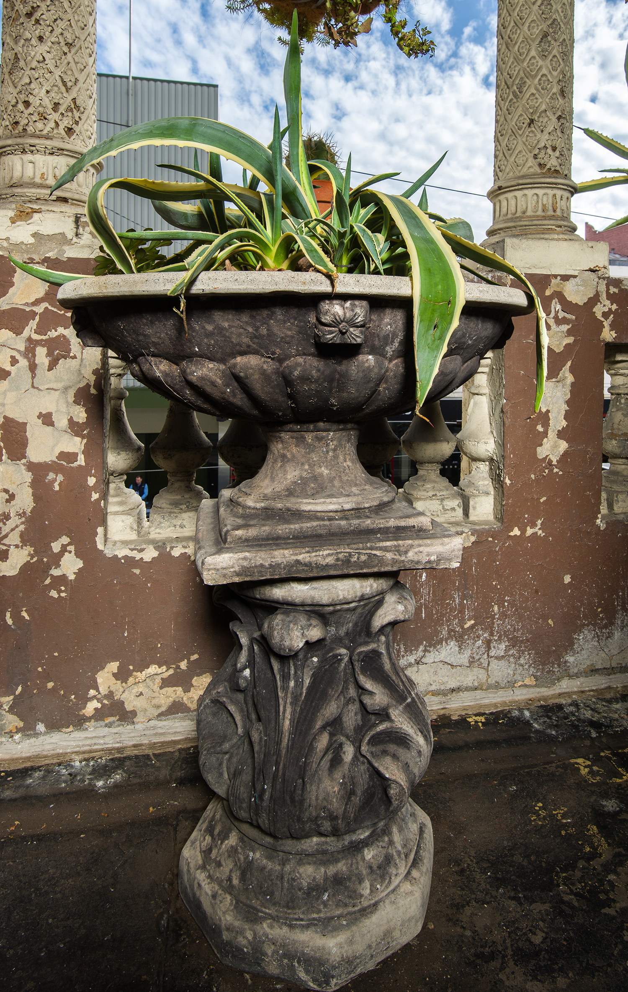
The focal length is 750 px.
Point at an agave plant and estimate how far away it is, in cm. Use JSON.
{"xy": [294, 223], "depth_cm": 111.2}
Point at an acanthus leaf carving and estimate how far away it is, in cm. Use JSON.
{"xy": [314, 718], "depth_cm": 127.4}
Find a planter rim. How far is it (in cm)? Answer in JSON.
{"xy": [275, 288], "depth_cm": 100.0}
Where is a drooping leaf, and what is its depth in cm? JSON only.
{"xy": [196, 139], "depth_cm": 113.0}
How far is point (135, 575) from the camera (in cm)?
179.2
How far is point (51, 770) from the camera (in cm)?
175.5
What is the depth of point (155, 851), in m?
1.500
